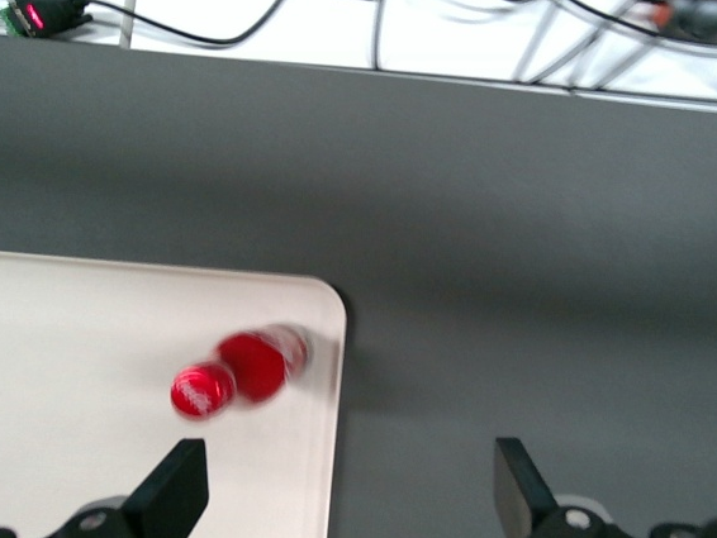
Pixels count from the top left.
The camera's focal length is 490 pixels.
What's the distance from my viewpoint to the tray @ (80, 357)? Approximately 44.6 centimetres.
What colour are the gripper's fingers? The gripper's fingers are black.
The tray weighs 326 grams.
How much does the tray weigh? The tray weighs 326 grams.
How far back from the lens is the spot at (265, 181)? Around 44.5 centimetres.
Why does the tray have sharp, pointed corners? The tray's visible corner is actually rounded, not sharp and pointed.
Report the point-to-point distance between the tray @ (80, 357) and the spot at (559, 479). About 43.8 centimetres, straight-line.
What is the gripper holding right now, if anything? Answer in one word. Nothing
